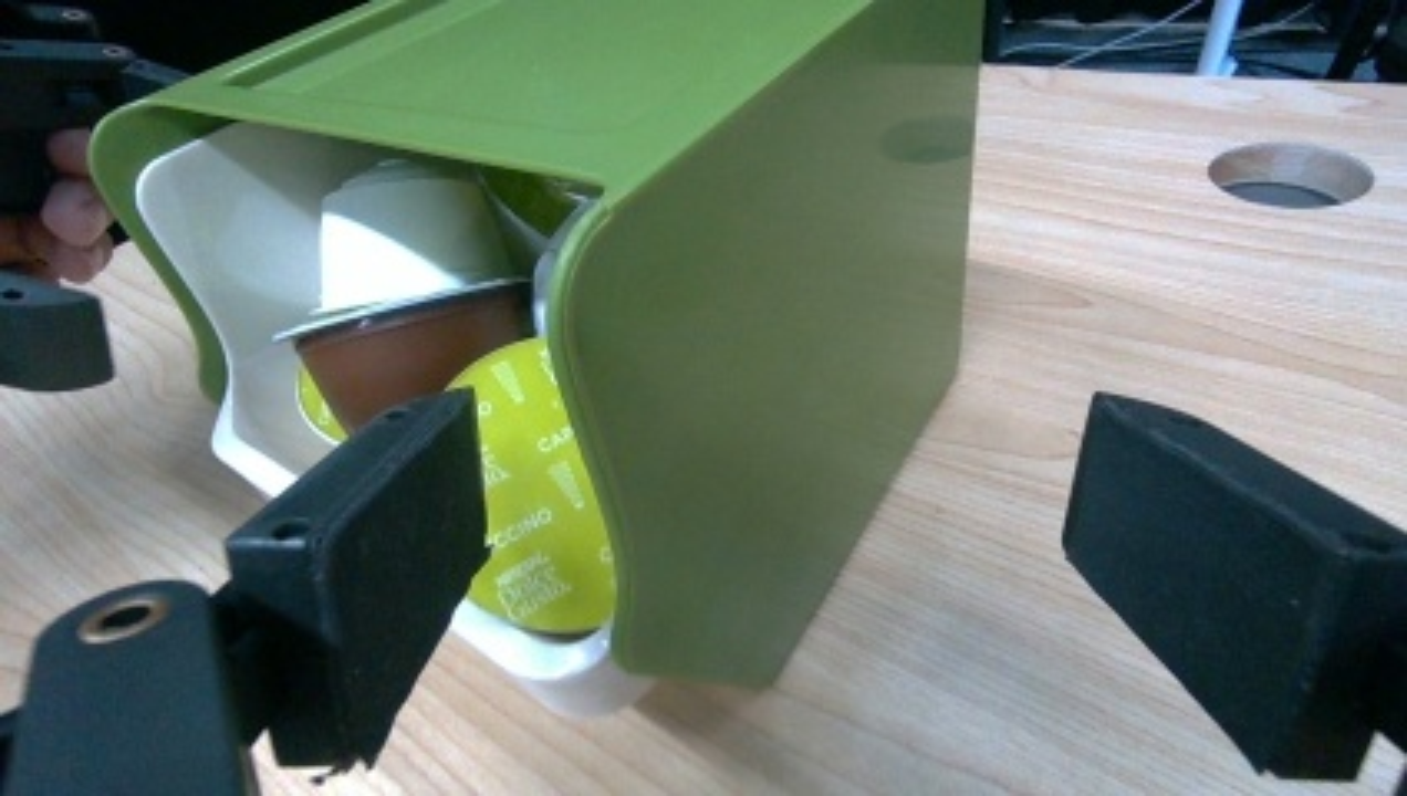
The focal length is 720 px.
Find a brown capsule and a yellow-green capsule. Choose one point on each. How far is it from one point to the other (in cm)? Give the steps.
Brown capsule: at (409, 339), depth ~ 13.8 cm
Yellow-green capsule: at (539, 499), depth ~ 12.5 cm
Gap across the image ~ 4.0 cm
Depth gap = 13.8 - 12.5 = 1.3 cm
Total distance = sqrt(gap across the image**2 + depth gap**2) = sqrt(4.0**2 + 1.3**2) = 4.2 cm
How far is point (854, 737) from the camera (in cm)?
15.7
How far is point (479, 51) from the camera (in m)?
0.144
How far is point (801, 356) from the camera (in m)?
0.130
